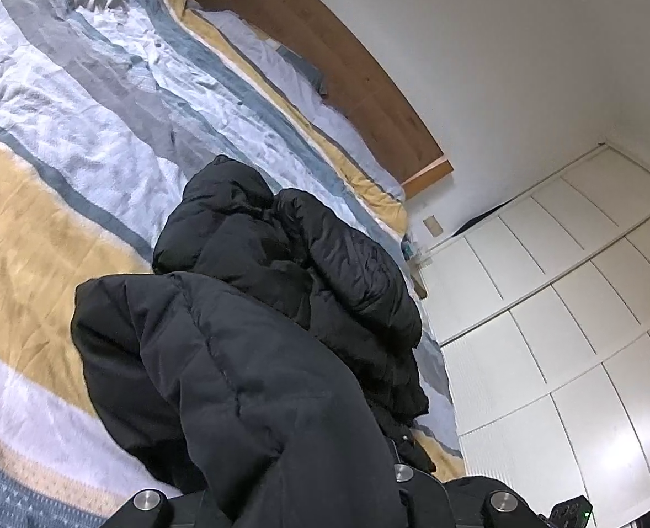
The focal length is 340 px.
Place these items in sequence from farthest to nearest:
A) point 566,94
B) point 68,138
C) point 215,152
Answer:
1. point 566,94
2. point 215,152
3. point 68,138

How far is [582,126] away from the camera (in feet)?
5.861

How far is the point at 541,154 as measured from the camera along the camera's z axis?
1.951 metres

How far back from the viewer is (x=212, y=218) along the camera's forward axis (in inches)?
13.50

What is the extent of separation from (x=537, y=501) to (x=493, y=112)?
2.115 meters

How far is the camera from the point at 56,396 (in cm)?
16.9

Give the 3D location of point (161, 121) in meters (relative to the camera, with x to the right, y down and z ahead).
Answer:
(-0.271, -0.252, 0.494)

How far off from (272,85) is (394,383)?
1.387 meters

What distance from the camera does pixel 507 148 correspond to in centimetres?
194.3

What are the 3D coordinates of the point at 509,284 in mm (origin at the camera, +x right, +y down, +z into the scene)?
(1081, 89, 1790)

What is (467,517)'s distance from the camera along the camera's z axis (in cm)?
6.3

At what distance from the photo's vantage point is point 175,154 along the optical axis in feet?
1.588

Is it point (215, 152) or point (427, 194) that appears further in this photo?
point (427, 194)

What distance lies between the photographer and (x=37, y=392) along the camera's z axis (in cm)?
15.8

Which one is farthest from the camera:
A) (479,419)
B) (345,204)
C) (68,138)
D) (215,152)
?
(479,419)

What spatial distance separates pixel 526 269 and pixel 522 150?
0.843 m

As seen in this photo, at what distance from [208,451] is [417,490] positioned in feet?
0.179

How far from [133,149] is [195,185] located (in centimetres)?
13.0

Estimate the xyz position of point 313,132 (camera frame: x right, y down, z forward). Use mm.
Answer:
(-52, -597, 1460)

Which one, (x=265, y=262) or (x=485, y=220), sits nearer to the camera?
(x=265, y=262)

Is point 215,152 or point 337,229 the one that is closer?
point 337,229

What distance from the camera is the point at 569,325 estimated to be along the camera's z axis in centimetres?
138.0

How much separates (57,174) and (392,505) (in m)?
0.390
